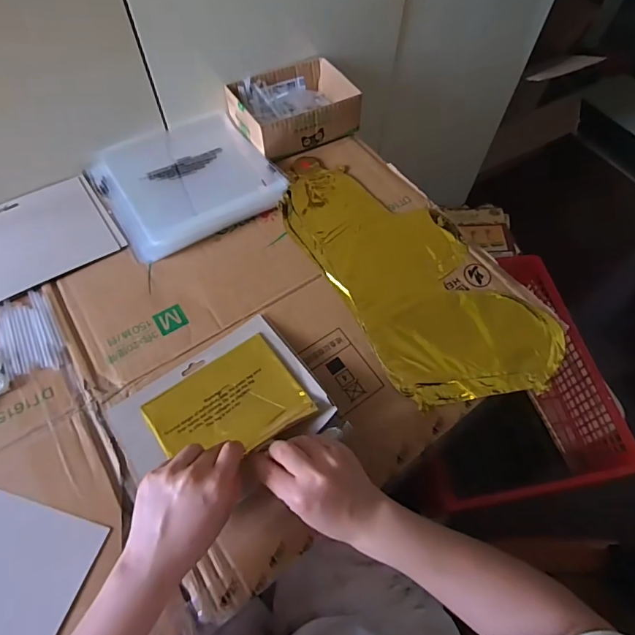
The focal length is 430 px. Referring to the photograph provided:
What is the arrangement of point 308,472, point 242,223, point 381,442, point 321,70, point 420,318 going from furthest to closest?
point 321,70, point 242,223, point 420,318, point 381,442, point 308,472

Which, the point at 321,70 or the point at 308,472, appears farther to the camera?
the point at 321,70

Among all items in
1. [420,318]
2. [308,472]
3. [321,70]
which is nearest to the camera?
[308,472]

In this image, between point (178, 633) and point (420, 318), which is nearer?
point (178, 633)

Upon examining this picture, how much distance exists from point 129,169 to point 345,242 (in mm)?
338

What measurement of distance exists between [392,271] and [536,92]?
1161mm

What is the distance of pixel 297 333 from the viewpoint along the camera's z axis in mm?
538

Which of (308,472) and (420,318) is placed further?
(420,318)

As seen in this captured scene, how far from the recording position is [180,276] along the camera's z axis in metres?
0.571

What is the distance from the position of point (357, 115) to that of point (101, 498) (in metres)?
0.614

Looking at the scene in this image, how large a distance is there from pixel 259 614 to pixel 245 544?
0.193m

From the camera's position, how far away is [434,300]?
1.844 ft

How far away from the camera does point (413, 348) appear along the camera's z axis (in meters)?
0.530

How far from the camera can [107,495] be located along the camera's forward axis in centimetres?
45.5

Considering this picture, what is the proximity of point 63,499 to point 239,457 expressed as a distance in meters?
0.188

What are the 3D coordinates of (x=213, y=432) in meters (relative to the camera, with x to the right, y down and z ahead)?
(-0.106, 0.116, 0.469)

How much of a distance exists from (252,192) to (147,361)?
0.900ft

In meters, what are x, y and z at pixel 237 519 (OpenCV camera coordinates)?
(-0.074, 0.189, 0.439)

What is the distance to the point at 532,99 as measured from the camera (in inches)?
51.90

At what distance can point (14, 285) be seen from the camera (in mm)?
557

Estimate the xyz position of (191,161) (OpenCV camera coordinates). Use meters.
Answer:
(-0.190, -0.241, 0.655)

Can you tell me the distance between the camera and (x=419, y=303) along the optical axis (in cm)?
55.9

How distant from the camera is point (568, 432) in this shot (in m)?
0.920
